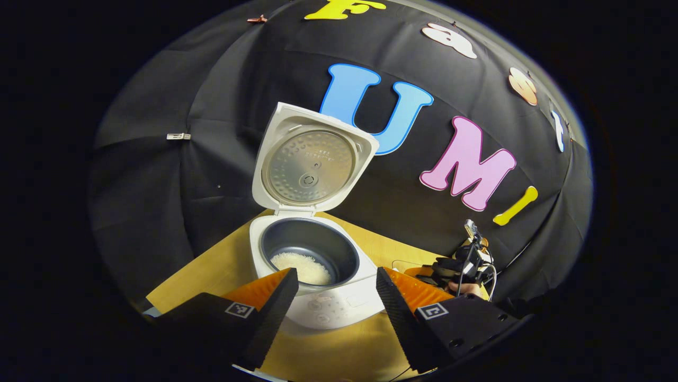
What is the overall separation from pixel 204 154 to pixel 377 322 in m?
0.851

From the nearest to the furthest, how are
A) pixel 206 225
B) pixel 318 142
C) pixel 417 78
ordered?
1. pixel 318 142
2. pixel 417 78
3. pixel 206 225

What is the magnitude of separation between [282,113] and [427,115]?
430mm

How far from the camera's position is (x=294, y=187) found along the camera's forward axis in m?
0.359

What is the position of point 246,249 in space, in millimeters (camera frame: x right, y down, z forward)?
(-257, 168, 403)

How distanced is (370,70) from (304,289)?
63.0 cm

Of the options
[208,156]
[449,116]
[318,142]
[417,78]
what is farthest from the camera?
[208,156]

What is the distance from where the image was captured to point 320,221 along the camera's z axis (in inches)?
16.92

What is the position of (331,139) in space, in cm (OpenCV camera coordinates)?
(-1.4, -12.3, 30.9)

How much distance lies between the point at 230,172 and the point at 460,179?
2.979ft

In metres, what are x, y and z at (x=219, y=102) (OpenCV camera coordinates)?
(-0.452, -0.401, 0.430)

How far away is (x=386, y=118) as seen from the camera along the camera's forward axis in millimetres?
454

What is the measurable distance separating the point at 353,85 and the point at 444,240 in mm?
807

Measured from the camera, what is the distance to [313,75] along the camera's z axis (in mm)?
412

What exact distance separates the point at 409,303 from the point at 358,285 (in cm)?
15.8

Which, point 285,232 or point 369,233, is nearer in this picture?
point 285,232

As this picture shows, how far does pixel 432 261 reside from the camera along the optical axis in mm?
669

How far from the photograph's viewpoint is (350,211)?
698 mm

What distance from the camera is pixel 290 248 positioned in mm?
402

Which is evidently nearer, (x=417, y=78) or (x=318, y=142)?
(x=318, y=142)

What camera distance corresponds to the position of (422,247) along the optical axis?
0.722 metres

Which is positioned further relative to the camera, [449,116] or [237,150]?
[237,150]

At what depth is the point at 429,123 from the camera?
43.0cm
